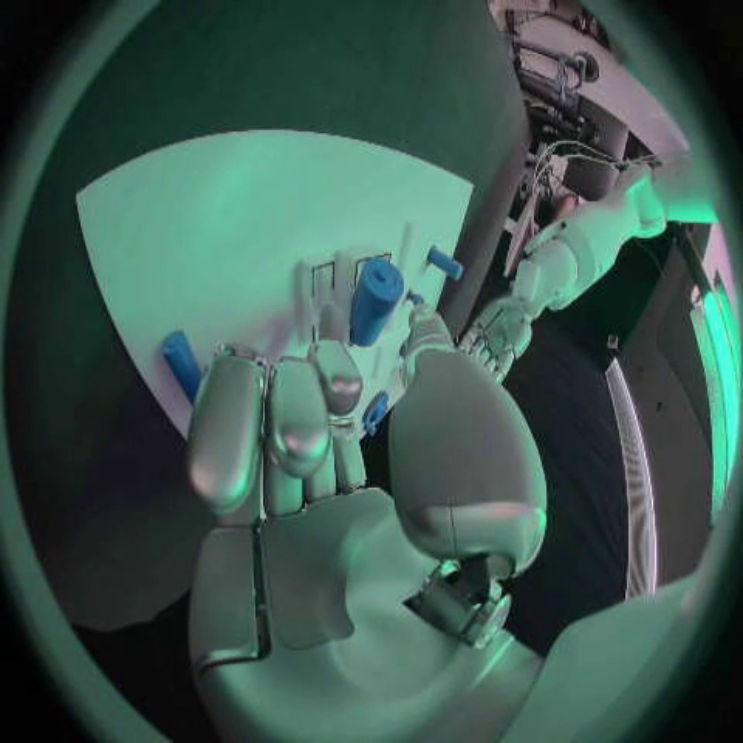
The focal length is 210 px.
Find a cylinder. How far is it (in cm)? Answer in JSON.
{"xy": [380, 285], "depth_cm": 14.5}
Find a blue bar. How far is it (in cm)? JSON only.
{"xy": [184, 375], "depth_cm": 8.4}
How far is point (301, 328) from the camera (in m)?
0.16
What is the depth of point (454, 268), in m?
0.22
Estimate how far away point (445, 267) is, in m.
0.23
